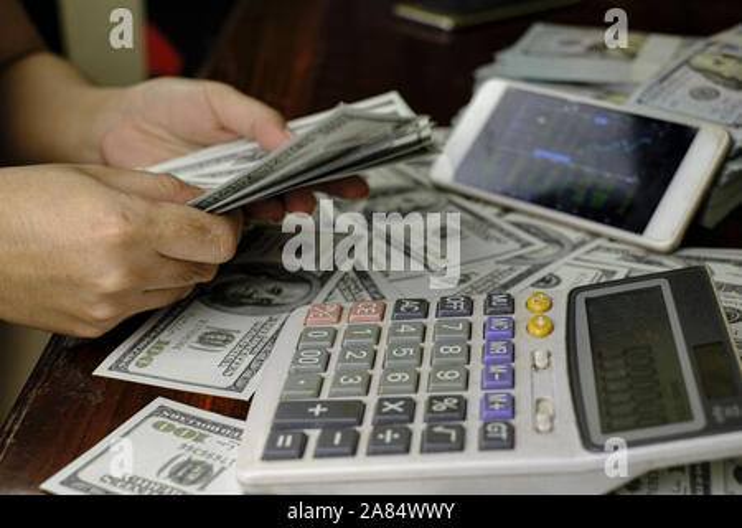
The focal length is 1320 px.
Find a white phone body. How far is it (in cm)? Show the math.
Pixel: (662, 215)
Edges: (447, 142), (704, 188)
Span in the image = sqrt((704 - 447)^2 + (188 - 142)^2) = 261 px
Physical span ≈ 12.5 cm
Depth = focal length * physical span / span in the image = 1320 * 12.5 / 261 = 63.2 cm
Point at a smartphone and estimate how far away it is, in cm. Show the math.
Pixel: (582, 162)
Edges: (450, 139), (708, 182)
Span in the image = sqrt((708 - 450)^2 + (182 - 139)^2) = 262 px
Physical span ≈ 13.1 cm
Depth = focal length * physical span / span in the image = 1320 * 13.1 / 262 = 66.0 cm
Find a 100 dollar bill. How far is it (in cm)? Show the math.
Pixel: (159, 456)
Edges: (42, 484), (241, 439)
Span in the image = sqrt((241 - 42)^2 + (484 - 439)^2) = 204 px
Physical span ≈ 7.9 cm
Depth = focal length * physical span / span in the image = 1320 * 7.9 / 204 = 51.1 cm
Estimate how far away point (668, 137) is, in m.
0.65
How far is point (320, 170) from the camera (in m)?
0.59
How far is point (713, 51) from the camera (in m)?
0.72
